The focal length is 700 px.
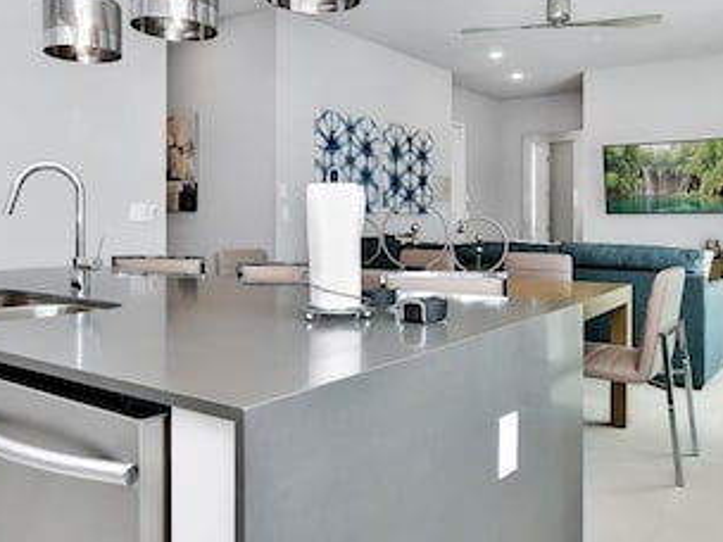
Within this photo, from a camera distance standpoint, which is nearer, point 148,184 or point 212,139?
point 148,184

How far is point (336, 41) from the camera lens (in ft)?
20.9

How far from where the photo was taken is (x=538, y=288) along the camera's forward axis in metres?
2.85

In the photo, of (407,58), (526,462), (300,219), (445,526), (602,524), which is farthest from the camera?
(407,58)

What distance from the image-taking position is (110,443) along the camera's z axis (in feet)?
2.99

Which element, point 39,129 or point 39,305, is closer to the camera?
point 39,305

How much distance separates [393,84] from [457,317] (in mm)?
6117

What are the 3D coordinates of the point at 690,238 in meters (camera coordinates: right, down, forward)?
(3.58, -0.36, 7.50)

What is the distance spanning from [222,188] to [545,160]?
18.2ft

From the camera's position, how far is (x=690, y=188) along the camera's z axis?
7.40 metres

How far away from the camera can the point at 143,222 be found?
4.78 meters

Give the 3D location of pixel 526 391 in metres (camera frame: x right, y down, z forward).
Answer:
(0.33, 0.24, 1.41)

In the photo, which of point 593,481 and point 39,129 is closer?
point 593,481

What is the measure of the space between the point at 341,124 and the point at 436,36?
1295 millimetres

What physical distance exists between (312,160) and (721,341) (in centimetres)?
348

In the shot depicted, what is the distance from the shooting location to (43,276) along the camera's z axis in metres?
2.48

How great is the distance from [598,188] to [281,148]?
161 inches

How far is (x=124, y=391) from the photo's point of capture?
3.00 feet

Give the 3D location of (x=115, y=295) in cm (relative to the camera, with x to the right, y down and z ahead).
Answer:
(-66, 6, 193)

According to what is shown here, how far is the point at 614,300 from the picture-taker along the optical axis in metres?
2.91

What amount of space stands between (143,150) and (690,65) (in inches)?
229

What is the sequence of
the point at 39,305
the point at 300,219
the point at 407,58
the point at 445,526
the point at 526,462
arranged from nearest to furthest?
the point at 445,526 → the point at 526,462 → the point at 39,305 → the point at 300,219 → the point at 407,58

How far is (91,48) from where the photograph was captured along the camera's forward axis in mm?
2319
